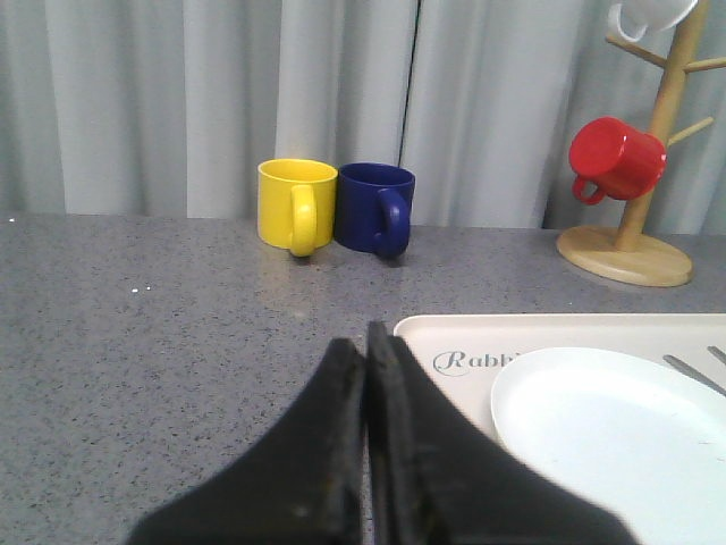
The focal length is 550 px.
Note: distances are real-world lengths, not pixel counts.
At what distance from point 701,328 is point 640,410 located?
0.172m

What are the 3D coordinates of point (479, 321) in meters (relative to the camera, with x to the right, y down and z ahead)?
(0.101, 0.066, 0.489)

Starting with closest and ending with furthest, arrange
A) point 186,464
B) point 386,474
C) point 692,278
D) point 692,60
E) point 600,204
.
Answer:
1. point 386,474
2. point 186,464
3. point 692,60
4. point 692,278
5. point 600,204

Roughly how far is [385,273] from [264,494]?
518 millimetres

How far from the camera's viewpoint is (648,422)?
39.4cm

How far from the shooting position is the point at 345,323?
484 millimetres

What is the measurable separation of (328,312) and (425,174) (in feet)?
0.877

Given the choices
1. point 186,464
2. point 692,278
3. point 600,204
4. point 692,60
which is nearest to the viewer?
point 186,464

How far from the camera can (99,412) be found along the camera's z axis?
14.10 inches

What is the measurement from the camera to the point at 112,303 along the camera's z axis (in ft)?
1.573

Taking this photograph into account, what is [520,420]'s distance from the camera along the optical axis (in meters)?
0.383

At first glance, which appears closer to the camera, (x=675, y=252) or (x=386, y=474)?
(x=386, y=474)

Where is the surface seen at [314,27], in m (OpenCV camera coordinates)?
(-0.054, -0.238, 0.608)

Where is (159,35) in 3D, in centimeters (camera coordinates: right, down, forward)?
(-22.4, -23.1, 61.2)

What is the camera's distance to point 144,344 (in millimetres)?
429

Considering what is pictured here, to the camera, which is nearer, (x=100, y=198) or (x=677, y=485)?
(x=677, y=485)

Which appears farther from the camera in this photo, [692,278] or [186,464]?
[692,278]

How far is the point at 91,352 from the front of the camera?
414 millimetres

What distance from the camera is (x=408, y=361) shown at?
0.339 feet

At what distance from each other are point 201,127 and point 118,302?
0.770 ft

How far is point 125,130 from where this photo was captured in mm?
633

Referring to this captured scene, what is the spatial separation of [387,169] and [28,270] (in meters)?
0.386

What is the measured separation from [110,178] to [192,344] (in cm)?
30.8
